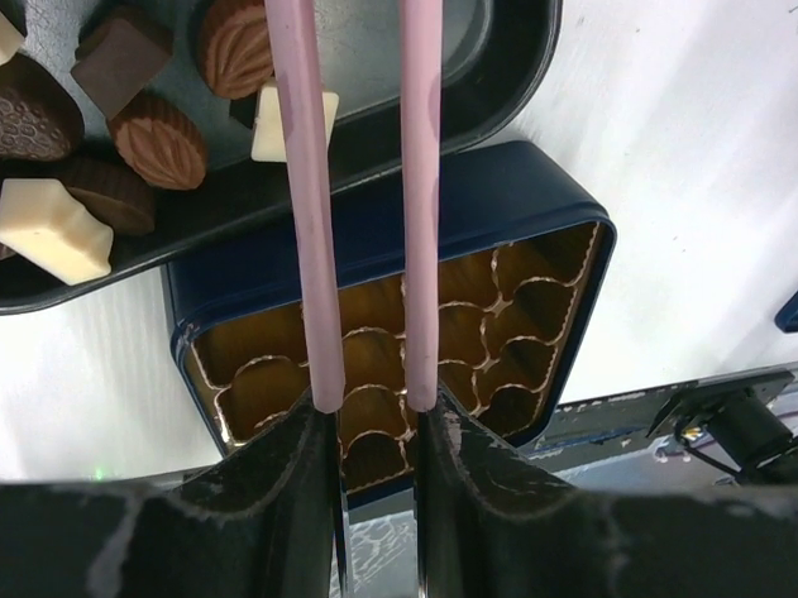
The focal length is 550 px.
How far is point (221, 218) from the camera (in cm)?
19.8
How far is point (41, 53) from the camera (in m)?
0.161
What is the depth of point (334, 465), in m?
0.119
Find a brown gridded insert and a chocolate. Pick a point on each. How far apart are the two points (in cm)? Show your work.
Brown gridded insert: pixel (512, 285), depth ≈ 25.3 cm
Chocolate: pixel (17, 110), depth ≈ 15.4 cm
Gap across the image ≈ 17.0 cm
Depth gap = 25.3 - 15.4 = 9.9 cm
Total distance = sqrt(gap across the image^2 + depth gap^2) = sqrt(17.0^2 + 9.9^2) = 19.7 cm
